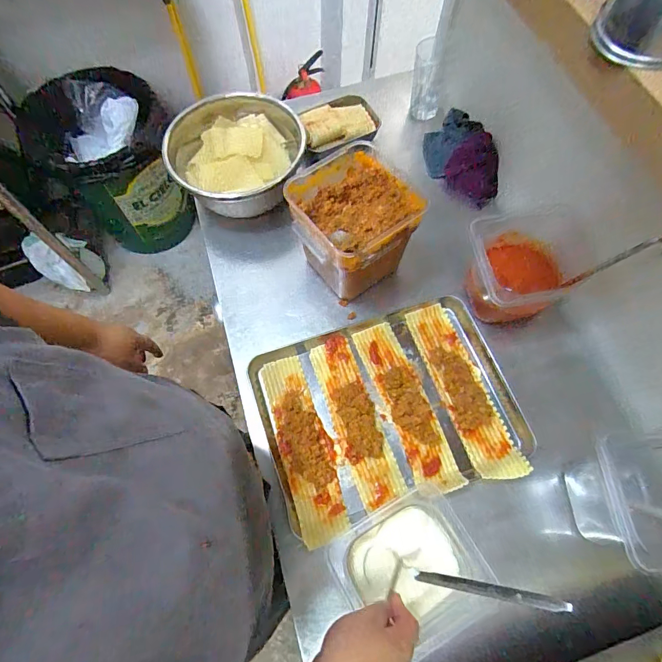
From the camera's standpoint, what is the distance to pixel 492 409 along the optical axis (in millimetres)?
644

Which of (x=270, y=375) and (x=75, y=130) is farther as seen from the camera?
(x=75, y=130)

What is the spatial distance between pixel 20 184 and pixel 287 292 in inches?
46.11

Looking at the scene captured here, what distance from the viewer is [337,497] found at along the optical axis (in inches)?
23.57

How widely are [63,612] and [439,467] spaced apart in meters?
0.529

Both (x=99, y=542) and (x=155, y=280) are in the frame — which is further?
(x=155, y=280)

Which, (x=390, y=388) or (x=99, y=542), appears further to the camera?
(x=390, y=388)

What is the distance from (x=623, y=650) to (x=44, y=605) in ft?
1.956

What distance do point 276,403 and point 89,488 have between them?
0.467 metres

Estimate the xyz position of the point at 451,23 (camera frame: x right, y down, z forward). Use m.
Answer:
(0.227, -0.578, 0.766)

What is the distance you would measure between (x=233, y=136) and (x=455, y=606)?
87.9cm

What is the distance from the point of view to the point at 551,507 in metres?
0.672

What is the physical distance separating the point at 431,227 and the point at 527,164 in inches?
8.30

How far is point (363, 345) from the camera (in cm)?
70.1

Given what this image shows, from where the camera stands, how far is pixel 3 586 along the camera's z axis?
0.523 ft

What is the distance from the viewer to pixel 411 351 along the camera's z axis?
701 mm

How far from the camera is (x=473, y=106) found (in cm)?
81.6

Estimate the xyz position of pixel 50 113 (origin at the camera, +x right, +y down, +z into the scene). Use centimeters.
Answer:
(-87.2, -67.5, 124.2)

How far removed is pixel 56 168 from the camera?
128.3 centimetres

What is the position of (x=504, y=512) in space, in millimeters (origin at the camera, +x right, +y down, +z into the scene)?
(273, 286, 616)

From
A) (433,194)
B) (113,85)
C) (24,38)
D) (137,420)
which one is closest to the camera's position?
(137,420)

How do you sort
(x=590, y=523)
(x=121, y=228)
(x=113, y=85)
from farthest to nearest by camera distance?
(x=121, y=228), (x=113, y=85), (x=590, y=523)

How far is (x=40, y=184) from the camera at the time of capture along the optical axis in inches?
52.17
